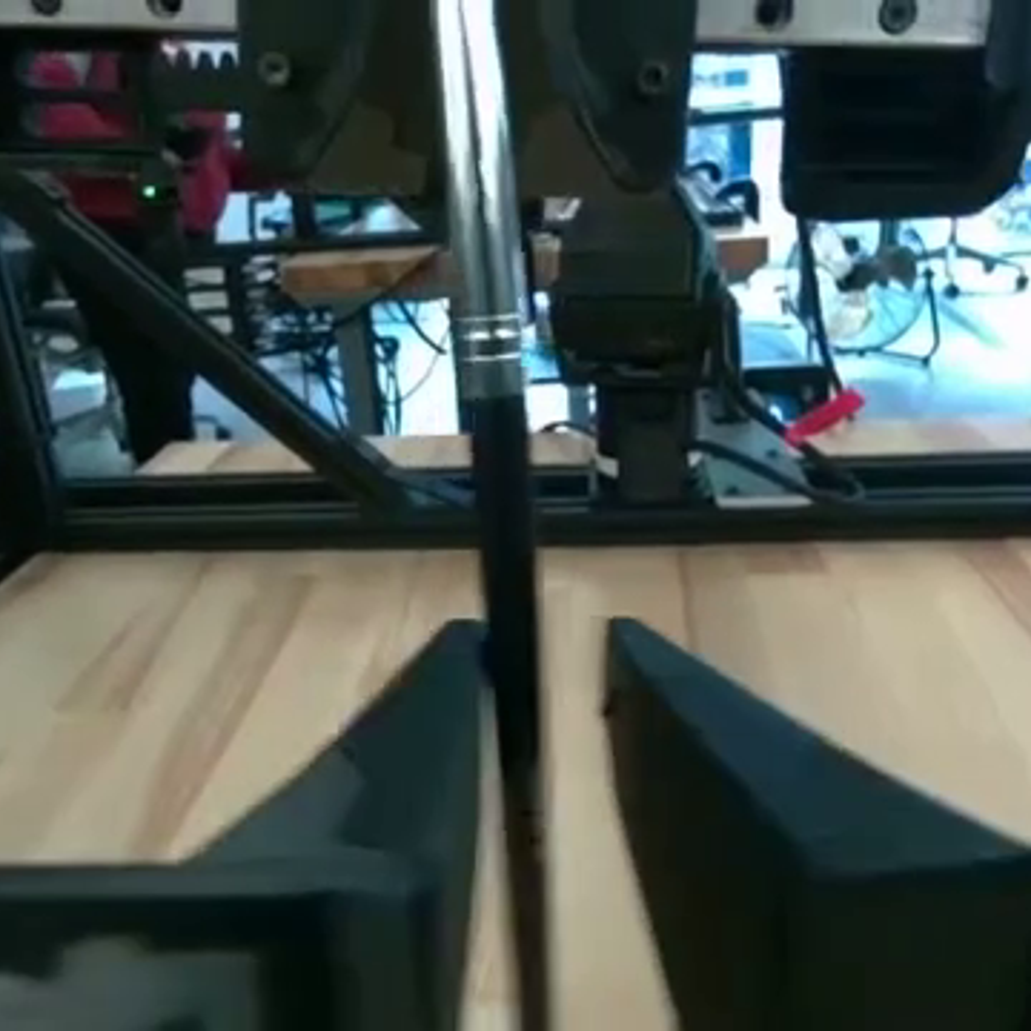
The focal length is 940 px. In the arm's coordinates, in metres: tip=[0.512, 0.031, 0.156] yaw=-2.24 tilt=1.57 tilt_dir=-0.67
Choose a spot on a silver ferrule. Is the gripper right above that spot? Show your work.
Silver ferrule: at (491, 302)
Spot straight below the gripper: (559, 665)
Offset right in the picture ~ -0.004 m
Offset up in the picture ~ -0.006 m (as if seen from straight overhead; perspective puts the point's pixel above the landing spot)
Picture right, in the arm's axes = (cos(yaw), sin(yaw)) = (cos(-2.24), sin(-2.24)) = (-0.620, -0.784)
Picture up, in the arm's axes = (-sin(yaw), cos(yaw)) = (0.784, -0.620)
Move = offset right * picture right + offset up * picture up = -0.004 * (-0.620, -0.784) + (-0.006) * (0.784, -0.620) = (-0.002, 0.007) m
New position = tip + move = (0.512, 0.031) + (-0.002, 0.007) = (0.510, 0.038) m
Length of the move = sqrt((-0.002)**2 + 0.007**2) = 0.007 m
Lined up (within 0.02 m)? 0.007 < 0.02, so yes
